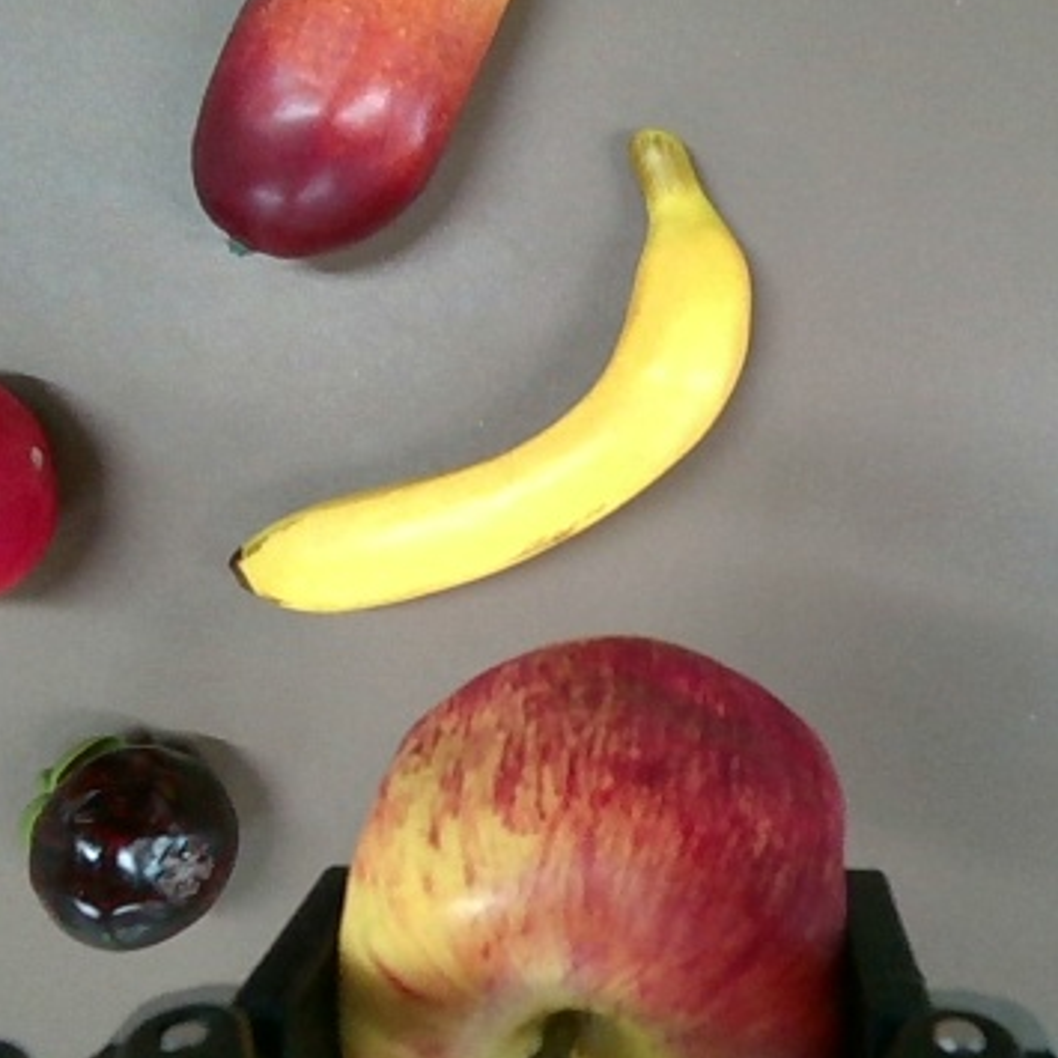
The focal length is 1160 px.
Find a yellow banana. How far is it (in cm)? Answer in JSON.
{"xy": [409, 540], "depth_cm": 34.2}
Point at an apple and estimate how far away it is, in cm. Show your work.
Pixel: (594, 916)
Edges: (341, 932), (841, 932)
Size in pixels = 841 - 341 = 500 px
Actual size: about 5.8 cm
Distance from the camera = focal length * actual size / size in pixels = 1160 * 5.8 / 500 = 13.5 cm
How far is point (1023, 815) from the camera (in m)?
0.399
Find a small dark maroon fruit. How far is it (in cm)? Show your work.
Pixel: (132, 818)
Edges: (81, 745), (175, 931)
Size in pixels = sqrt((175 - 81)^2 + (931 - 745)^2) = 208 px
Actual size: about 6.5 cm
Distance from the camera = focal length * actual size / size in pixels = 1160 * 6.5 / 208 = 36.2 cm
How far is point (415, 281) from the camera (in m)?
0.368
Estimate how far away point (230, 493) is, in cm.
37.5
